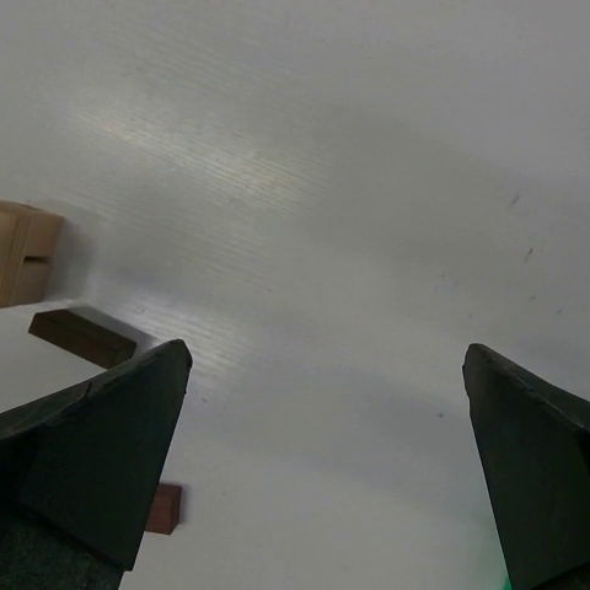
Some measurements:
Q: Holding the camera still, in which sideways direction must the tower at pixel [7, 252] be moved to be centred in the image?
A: right
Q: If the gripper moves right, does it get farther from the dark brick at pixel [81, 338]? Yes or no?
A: yes
